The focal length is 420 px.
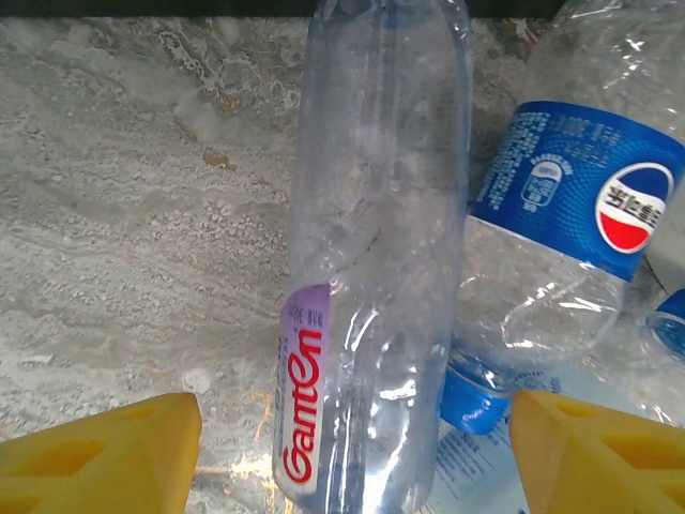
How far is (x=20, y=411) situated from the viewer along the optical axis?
0.477 feet

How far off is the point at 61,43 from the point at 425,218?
0.128 m

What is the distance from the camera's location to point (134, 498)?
0.067m

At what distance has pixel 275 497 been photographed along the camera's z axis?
0.564 feet

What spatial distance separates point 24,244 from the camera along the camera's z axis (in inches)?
5.45

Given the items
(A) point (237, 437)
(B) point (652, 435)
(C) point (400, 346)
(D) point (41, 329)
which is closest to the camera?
(B) point (652, 435)

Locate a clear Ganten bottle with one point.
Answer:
(376, 257)

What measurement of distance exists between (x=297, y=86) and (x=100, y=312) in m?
0.106

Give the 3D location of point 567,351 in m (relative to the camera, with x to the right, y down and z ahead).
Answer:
(0.073, 0.031, 0.137)

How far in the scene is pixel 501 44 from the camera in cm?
16.5

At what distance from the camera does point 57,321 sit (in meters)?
0.144

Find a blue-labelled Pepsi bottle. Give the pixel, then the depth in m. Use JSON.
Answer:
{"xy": [566, 205], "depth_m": 0.121}

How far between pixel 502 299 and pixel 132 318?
0.421 feet

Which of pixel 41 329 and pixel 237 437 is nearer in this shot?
pixel 41 329

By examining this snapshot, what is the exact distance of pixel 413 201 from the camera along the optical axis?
0.384 feet

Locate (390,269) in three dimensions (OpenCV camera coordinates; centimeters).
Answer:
(1.2, 0.3, 11.5)

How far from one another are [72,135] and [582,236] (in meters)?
0.164

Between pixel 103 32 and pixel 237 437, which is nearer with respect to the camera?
pixel 103 32

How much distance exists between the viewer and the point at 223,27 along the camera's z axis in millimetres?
142
